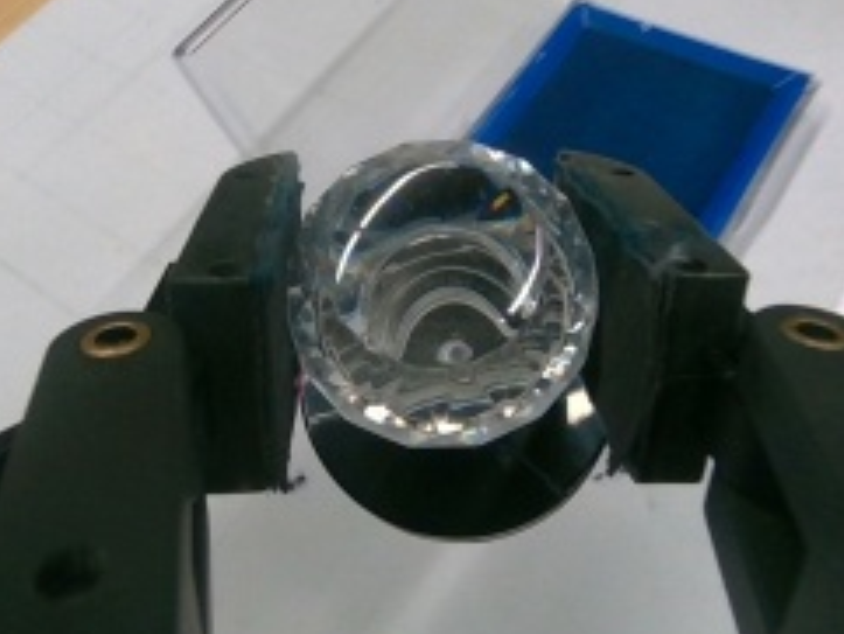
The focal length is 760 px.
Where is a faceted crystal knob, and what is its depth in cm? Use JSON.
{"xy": [443, 281], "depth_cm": 9.5}
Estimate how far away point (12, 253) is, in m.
0.27
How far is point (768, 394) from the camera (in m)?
0.07
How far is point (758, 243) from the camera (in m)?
0.23
